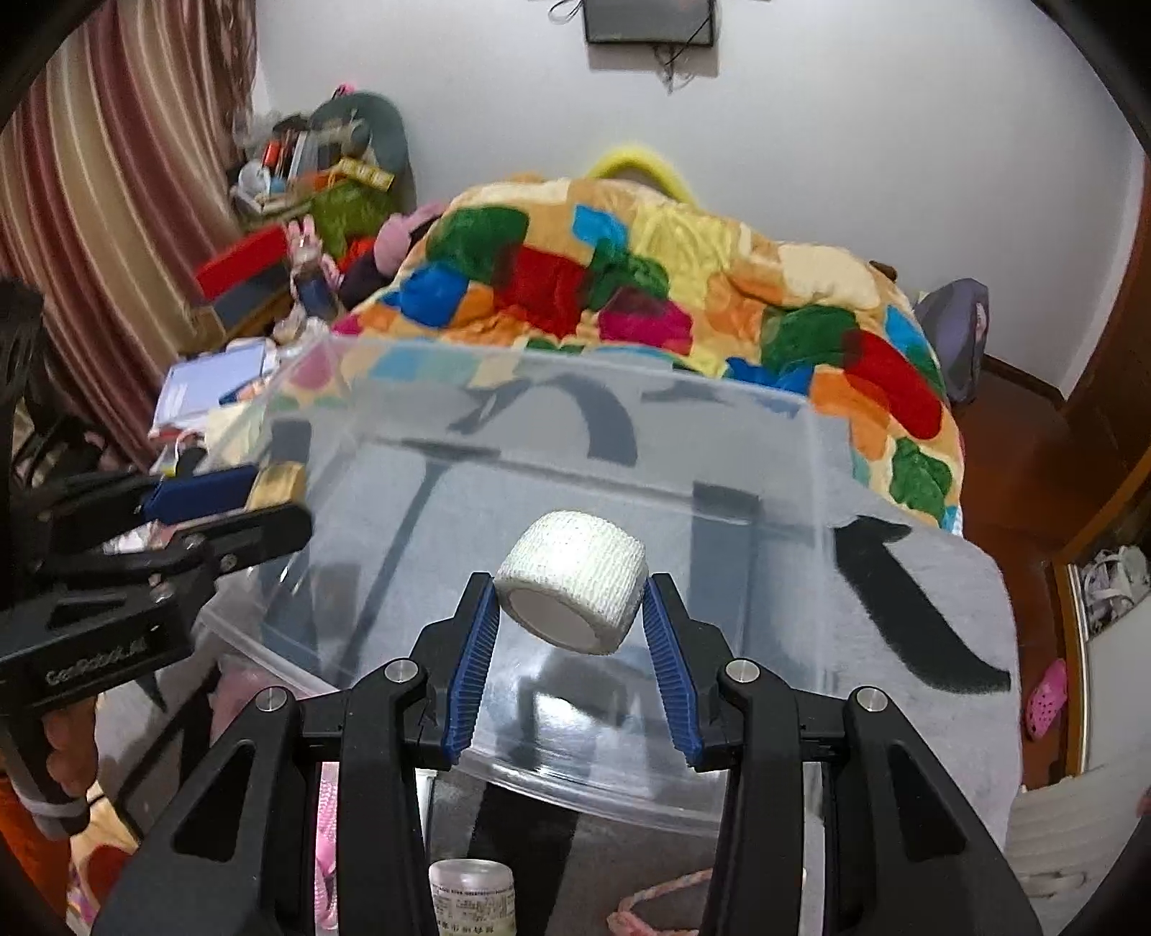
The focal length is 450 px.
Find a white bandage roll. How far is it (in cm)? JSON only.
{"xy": [573, 577], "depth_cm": 10.4}
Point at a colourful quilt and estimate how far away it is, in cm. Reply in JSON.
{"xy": [581, 264], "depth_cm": 60.4}
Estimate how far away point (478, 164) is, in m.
1.344
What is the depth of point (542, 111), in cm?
113.9
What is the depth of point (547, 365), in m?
0.187
